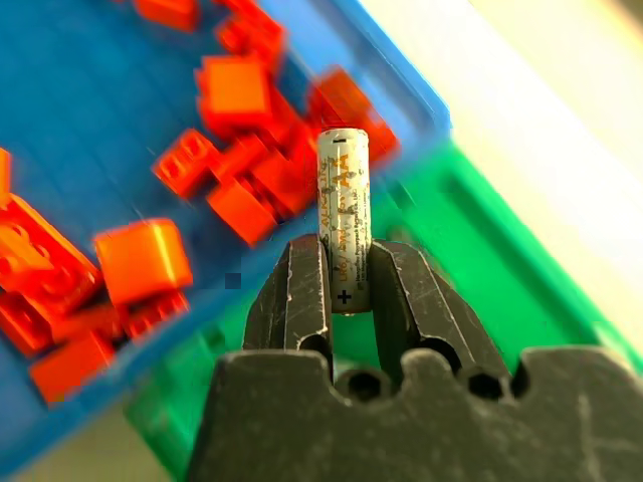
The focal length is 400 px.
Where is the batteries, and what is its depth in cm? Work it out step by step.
Position in the image: (343, 206)
Edges: (341, 127), (347, 312)
Apparent size = sqrt((347 - 341)**2 + (312 - 127)**2) = 185 px
Real size ~ 4.9 cm
Depth = focal length * real size / apparent size = 400 * 4.9 / 185 = 10.6 cm
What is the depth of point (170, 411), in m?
0.156
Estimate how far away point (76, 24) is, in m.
0.227
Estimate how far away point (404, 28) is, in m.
0.249
